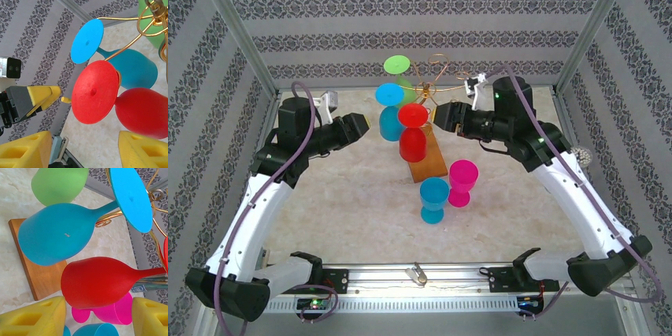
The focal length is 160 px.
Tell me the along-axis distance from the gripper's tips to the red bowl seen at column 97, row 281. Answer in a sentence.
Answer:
The approach-axis offset between the TCP and the red bowl seen at column 97, row 281 is 10.3 cm.
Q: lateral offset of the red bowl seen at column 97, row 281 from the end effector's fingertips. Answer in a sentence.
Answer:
The off-center distance of the red bowl seen at column 97, row 281 from the gripper centerline is 0.3 cm left.
